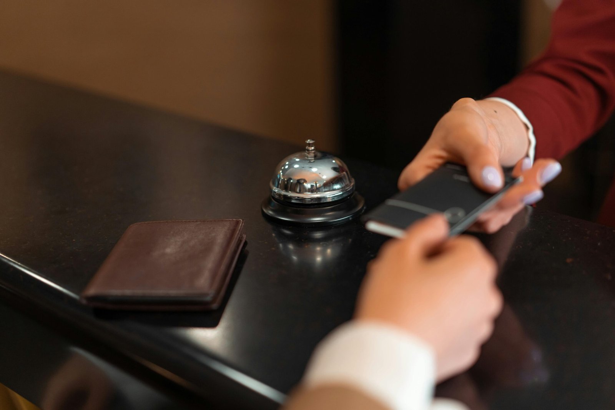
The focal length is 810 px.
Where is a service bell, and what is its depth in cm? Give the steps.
Position in the image: (312, 190)
Opposite edges: (270, 187), (362, 197)
Size in pixels = √((362 − 270)² + (197 − 187)²) = 93 px
Physical size ≈ 7.8 cm
Depth = focal length × physical size / size in pixels = 810 × 7.8 / 93 = 67.9 cm
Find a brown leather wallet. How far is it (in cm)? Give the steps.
Position in the image: (168, 266)
Opposite edges: (82, 292), (242, 244)
Size in pixels = √((242 − 82)² + (292 − 244)²) = 167 px
Physical size ≈ 11.9 cm
Depth = focal length × physical size / size in pixels = 810 × 11.9 / 167 = 57.7 cm
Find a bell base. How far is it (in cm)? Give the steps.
Position in the image: (313, 213)
Opposite edges: (263, 214), (364, 208)
Size in pixels = √((364 − 263)² + (214 − 208)²) = 101 px
Physical size ≈ 8.4 cm
Depth = focal length × physical size / size in pixels = 810 × 8.4 / 101 = 67.4 cm
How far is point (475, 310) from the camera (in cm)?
49.2
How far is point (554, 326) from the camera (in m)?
0.556
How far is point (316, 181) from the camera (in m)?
0.670
